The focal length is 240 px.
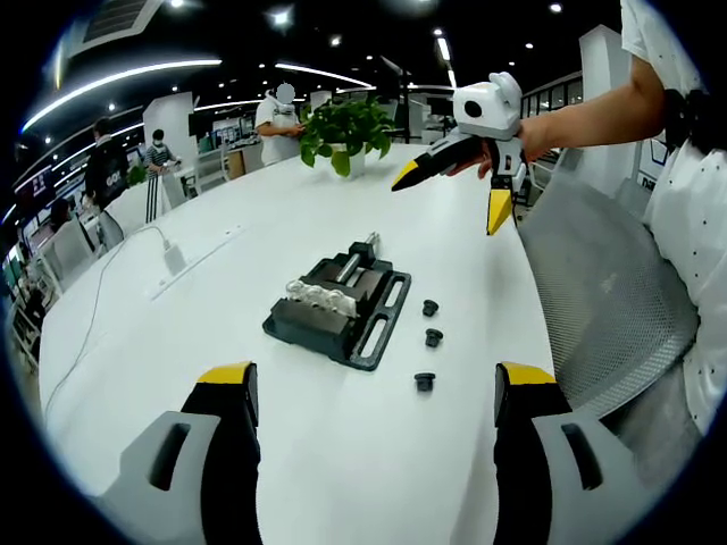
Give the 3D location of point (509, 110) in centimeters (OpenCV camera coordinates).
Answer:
(15.3, -17.2, 19.4)

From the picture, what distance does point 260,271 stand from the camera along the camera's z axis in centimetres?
34.7

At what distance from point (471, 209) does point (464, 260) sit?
0.826 ft

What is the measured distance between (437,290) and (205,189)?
3232mm

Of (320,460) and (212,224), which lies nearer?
(320,460)

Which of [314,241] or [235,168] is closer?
[314,241]

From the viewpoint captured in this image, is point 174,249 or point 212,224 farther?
point 212,224

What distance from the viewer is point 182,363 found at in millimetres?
195

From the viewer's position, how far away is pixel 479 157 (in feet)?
0.947

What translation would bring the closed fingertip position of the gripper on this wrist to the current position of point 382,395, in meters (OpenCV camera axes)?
(0.005, 0.055, 0.071)

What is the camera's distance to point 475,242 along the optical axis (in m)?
0.406

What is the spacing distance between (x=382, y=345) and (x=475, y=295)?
14.4 centimetres

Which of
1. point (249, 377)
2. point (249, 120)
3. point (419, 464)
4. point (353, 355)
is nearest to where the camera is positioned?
point (249, 377)

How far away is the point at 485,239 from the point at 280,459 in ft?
1.482

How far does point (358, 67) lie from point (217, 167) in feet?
14.550

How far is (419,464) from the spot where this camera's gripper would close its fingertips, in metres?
0.098

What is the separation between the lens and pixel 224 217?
0.569 m

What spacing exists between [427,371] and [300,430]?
0.413 feet

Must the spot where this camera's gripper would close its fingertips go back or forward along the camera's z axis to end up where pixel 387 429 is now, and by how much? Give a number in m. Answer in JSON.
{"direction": "forward", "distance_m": 0.043}

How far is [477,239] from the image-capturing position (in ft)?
1.370

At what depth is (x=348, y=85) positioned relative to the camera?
5.123m

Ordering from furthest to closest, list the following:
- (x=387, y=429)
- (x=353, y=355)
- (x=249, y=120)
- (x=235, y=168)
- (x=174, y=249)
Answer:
(x=249, y=120)
(x=235, y=168)
(x=174, y=249)
(x=353, y=355)
(x=387, y=429)

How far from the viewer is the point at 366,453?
0.464ft

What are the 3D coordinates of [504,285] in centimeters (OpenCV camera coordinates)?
(18.8, 2.9, 30.3)

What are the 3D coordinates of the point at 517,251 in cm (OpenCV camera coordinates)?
(26.4, -2.5, 37.9)

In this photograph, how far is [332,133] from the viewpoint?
0.680 meters

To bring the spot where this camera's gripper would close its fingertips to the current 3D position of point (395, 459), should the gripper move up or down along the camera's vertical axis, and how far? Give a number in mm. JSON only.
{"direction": "down", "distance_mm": 88}
